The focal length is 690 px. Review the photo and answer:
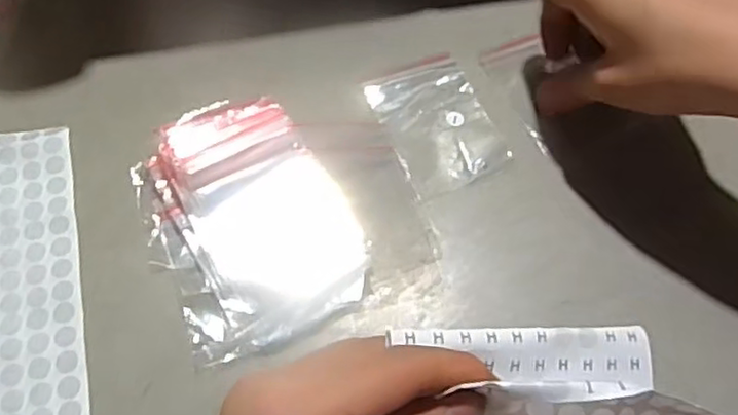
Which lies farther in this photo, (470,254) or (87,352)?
(470,254)

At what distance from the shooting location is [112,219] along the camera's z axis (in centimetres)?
34.6

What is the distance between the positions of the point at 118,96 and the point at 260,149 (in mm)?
96

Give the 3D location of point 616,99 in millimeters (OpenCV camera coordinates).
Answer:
(116, -51, 323)

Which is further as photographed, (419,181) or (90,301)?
(419,181)

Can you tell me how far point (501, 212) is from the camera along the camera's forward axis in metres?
0.360

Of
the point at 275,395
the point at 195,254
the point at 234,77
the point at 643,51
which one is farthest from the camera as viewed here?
the point at 234,77

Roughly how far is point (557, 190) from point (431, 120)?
0.257 ft

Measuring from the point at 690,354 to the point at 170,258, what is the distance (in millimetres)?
253

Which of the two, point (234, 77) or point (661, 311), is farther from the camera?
point (234, 77)

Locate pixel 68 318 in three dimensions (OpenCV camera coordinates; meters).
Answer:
(-0.140, 0.052, 0.321)

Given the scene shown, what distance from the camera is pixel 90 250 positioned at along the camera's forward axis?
337 mm

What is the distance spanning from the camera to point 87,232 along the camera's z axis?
0.341 m

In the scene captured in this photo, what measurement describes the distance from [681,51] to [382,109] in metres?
0.157

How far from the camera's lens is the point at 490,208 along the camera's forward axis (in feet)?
1.182

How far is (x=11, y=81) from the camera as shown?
0.392 metres

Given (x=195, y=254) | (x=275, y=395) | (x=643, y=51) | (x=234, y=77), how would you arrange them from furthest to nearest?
(x=234, y=77), (x=195, y=254), (x=643, y=51), (x=275, y=395)

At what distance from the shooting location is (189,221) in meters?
0.339

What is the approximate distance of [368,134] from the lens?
0.375m

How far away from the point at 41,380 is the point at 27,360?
0.013 m

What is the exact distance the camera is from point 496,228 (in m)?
0.356

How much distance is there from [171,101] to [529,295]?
0.732 ft

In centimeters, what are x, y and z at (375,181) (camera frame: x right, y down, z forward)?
(0.3, -1.4, 35.9)
